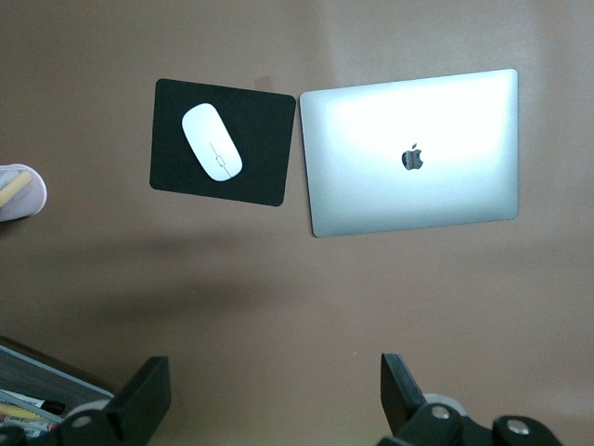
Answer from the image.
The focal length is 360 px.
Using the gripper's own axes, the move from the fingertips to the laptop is 16.4 centimetres to the right, 13.6 centimetres up and 36.8 centimetres forward.
